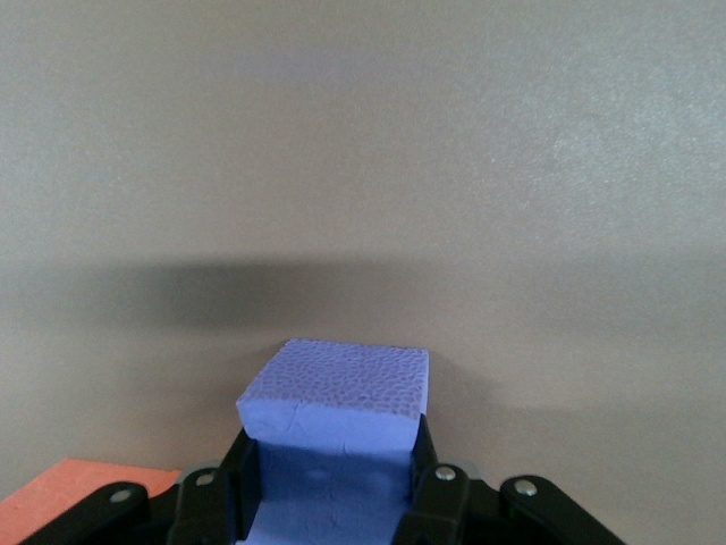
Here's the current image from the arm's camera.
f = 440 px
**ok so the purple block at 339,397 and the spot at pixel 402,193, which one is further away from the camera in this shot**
spot at pixel 402,193

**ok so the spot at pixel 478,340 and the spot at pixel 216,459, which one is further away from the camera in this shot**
spot at pixel 216,459

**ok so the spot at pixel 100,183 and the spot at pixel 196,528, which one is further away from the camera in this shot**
spot at pixel 100,183

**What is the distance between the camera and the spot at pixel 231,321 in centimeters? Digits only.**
19.5

